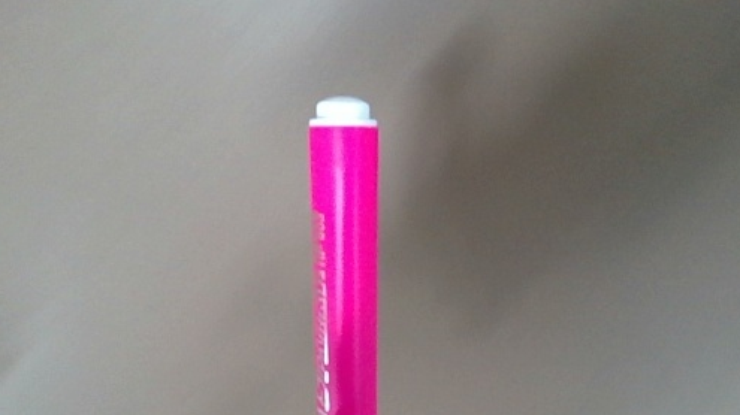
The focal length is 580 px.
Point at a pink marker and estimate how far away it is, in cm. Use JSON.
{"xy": [343, 132], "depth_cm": 11.8}
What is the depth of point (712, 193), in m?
0.237
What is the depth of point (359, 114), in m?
0.119
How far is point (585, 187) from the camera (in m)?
0.238
